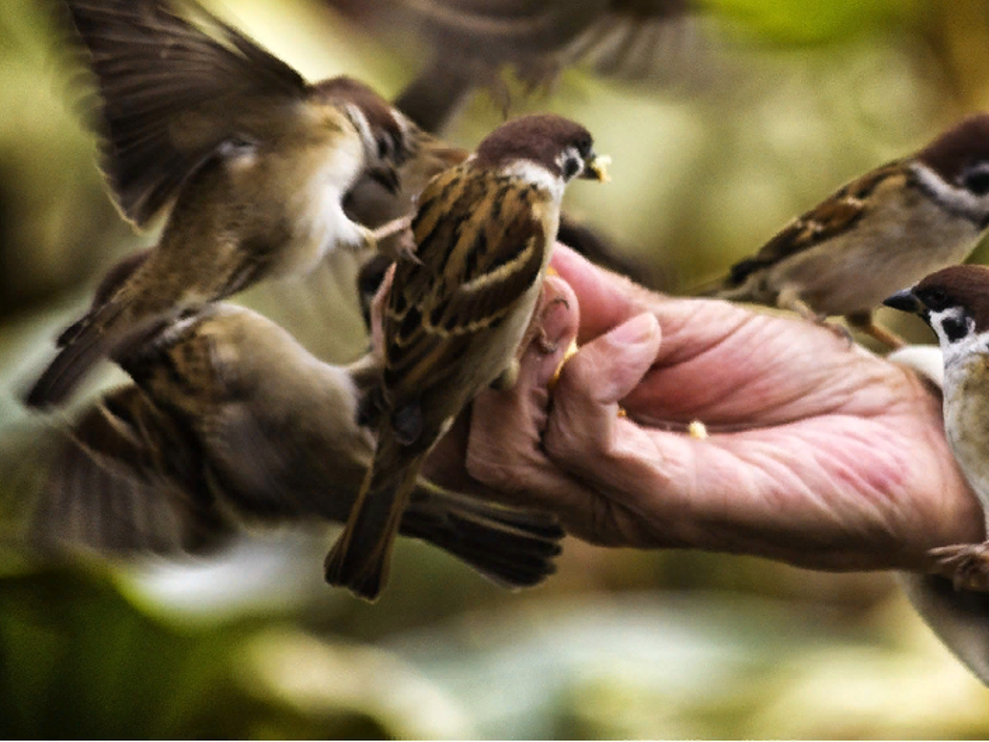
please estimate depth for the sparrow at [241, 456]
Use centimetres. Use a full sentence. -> In this image, the depth of the sparrow at [241, 456] is roughly 53.1 cm.
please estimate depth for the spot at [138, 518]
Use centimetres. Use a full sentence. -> In this image, the depth of the spot at [138, 518] is roughly 54.1 cm.
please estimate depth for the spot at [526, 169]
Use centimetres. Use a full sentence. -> In this image, the depth of the spot at [526, 169] is roughly 49.3 cm.
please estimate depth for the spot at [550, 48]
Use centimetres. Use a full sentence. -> In this image, the depth of the spot at [550, 48] is roughly 53.6 cm.
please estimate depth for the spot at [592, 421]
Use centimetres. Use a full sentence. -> In this image, the depth of the spot at [592, 421] is roughly 54.1 cm.
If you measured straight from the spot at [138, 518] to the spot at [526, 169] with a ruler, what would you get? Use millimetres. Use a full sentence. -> Going straight from the spot at [138, 518] to the spot at [526, 169] covers 147 mm.
